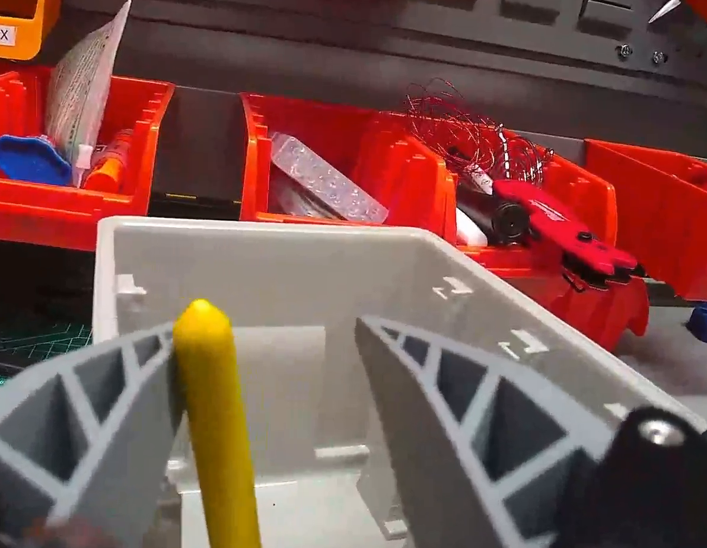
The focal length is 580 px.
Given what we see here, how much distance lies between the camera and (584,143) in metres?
0.472

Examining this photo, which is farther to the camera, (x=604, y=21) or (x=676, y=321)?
(x=676, y=321)

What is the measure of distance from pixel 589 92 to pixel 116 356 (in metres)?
0.501

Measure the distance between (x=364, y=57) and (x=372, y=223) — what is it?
0.182 metres

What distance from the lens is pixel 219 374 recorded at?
0.107 meters

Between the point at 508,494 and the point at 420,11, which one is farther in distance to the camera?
the point at 420,11

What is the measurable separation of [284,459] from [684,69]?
482 millimetres

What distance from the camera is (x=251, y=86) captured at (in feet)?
1.418

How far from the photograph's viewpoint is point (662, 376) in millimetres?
469

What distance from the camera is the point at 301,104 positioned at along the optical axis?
404 millimetres

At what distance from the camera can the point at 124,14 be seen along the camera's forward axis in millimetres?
265

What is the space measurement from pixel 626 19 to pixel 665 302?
29.1 centimetres

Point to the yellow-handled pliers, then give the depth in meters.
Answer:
(223, 482), 0.114 meters

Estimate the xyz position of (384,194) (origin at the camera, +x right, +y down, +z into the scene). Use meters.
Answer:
(0.021, -0.046, 0.348)

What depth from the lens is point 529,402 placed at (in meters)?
0.091

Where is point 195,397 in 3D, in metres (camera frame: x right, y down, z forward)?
(-0.029, 0.024, 0.108)

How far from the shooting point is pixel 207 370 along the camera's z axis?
106 mm

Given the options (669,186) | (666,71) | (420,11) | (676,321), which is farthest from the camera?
(676,321)
